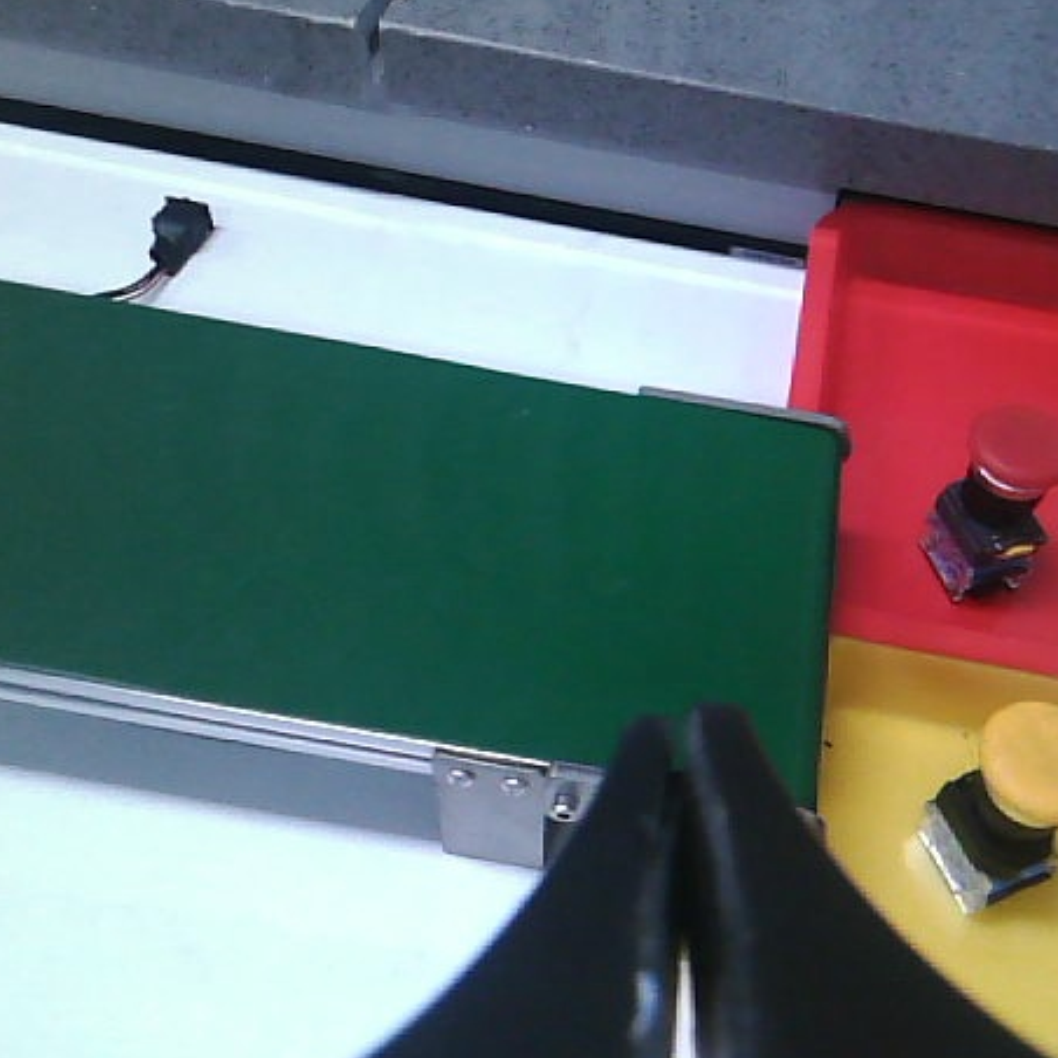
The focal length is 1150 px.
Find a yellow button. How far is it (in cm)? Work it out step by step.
Pixel: (1045, 766)
Opposite edges: (1045, 703), (1045, 827)
Size in the image = 827 − 703 = 124 px
Physical size ≈ 3.7 cm
Distance = focal length × physical size ÷ size in the image = 1150 × 3.7 ÷ 124 = 34.3 cm
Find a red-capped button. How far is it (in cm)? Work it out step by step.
Pixel: (1024, 457)
Opposite edges: (984, 414), (1055, 485)
Size in the image = √((1055 − 984)² + (485 − 414)²) = 100 px
Physical size ≈ 3.6 cm
Distance = focal length × physical size ÷ size in the image = 1150 × 3.6 ÷ 100 = 41.4 cm
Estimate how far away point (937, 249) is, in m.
0.557
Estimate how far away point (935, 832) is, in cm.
38.5
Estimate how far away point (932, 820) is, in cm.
38.5
